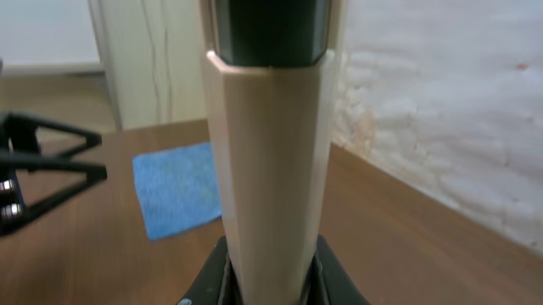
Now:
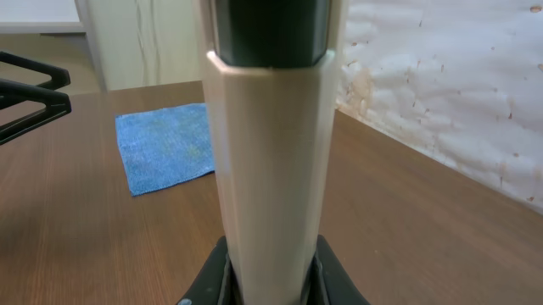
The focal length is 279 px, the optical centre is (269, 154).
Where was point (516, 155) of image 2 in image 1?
[516, 200]
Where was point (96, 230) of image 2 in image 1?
[117, 276]
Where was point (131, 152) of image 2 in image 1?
[147, 195]
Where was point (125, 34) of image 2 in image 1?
[140, 71]
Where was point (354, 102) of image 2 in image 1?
[358, 141]
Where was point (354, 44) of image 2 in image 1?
[356, 88]
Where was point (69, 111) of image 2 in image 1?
[104, 177]
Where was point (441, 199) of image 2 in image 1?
[445, 243]
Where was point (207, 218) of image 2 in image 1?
hidden
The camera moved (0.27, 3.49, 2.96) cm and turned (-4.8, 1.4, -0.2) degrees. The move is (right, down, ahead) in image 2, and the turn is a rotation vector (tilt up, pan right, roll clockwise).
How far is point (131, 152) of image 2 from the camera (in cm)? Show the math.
Match in image 1: (147, 195)
Lens distortion: small
Without the rotation = (147, 195) rotated by (4.8, -1.4, 0.2) degrees = (140, 171)
Disparity in y = 171 - 152 = 19 px
Pixels from centre = 171 - 154 = 17 px
Depth = (focal length * move down - pixels from centre * move ahead) / disparity = (279 * 3.49 - 17 * 2.96) / 19 = (973.71 - 50.32) / 19 = 923.39 / 19 = 48.6 cm
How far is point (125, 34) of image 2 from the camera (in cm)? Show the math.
Match in image 1: (140, 71)
Lens distortion: small
Without the rotation = (140, 71) rotated by (4.8, -1.4, 0.2) degrees = (128, 43)
Disparity in y = 43 - 34 = 9 px, too small to triangulate
Depth by eye ≈ 129.2 cm
